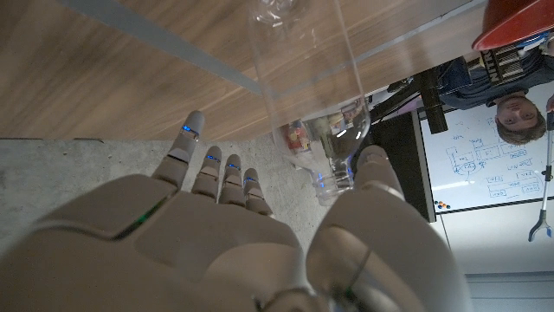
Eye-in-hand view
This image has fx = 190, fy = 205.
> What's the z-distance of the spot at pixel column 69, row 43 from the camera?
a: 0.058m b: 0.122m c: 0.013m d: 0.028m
b
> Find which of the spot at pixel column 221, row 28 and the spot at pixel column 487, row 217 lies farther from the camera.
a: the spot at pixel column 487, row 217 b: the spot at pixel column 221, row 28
a
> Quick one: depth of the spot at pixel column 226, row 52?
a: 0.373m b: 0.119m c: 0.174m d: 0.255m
c
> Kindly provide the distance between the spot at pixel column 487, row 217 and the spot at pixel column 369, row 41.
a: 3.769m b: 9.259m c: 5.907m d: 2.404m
d
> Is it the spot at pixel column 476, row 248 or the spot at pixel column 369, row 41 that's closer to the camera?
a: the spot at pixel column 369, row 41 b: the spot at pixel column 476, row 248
a
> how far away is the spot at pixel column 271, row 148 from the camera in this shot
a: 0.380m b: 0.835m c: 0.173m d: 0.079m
b
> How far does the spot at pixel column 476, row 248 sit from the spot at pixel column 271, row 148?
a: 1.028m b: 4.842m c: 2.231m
c
